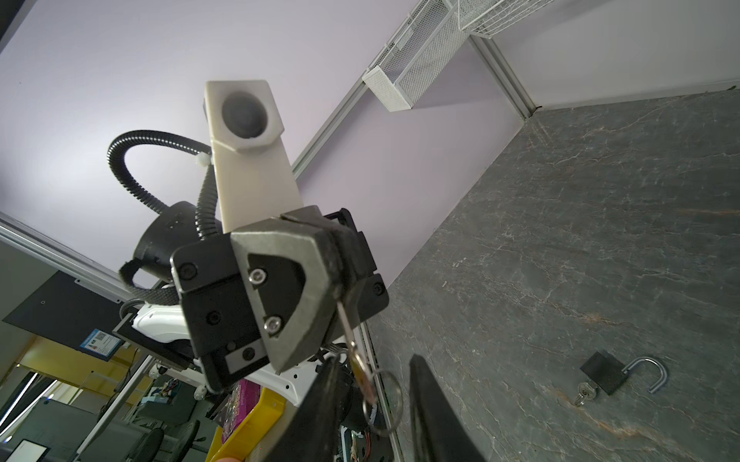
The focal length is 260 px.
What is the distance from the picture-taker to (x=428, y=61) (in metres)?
0.51

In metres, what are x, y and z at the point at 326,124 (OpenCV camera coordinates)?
(-0.116, -0.223, 0.634)

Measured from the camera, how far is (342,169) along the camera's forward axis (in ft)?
2.27

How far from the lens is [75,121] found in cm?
55.3

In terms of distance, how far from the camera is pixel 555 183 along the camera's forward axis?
1.650ft

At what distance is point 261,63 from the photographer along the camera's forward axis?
59.1 centimetres

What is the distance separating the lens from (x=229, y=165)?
137mm

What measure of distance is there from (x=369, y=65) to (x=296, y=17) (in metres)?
0.19

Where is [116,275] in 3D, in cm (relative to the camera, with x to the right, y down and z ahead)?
(-65.2, 12.7, 65.4)

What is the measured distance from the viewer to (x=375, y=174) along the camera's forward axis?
0.71 m

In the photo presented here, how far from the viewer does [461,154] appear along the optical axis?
751mm

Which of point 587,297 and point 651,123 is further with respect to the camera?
point 651,123

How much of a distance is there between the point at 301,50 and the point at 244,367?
0.65 meters

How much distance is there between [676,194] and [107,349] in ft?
4.09

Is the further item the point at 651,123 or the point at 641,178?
the point at 651,123

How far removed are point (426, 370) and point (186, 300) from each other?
0.11 metres

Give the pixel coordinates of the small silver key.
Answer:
(347, 327)

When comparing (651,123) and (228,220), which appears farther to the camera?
(651,123)
